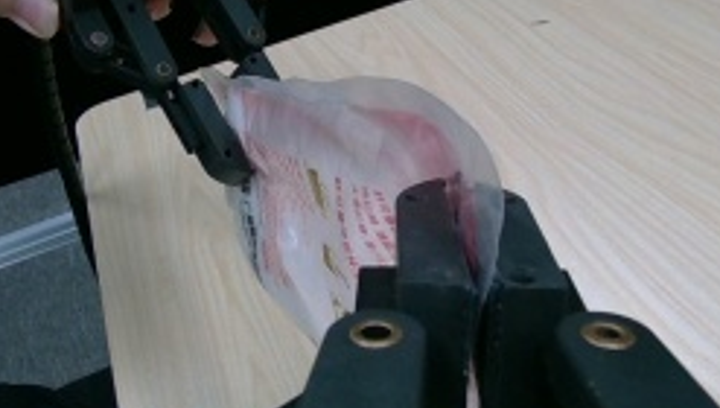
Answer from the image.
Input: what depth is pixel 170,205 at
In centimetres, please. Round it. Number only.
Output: 43
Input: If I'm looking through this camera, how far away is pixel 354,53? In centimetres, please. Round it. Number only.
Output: 53
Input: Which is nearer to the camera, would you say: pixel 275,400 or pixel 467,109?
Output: pixel 275,400
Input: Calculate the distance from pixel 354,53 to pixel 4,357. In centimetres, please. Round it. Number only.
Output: 97
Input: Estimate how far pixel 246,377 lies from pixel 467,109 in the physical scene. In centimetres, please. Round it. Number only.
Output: 24
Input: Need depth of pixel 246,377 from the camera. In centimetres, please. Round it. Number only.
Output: 32
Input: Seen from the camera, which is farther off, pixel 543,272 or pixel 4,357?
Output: pixel 4,357
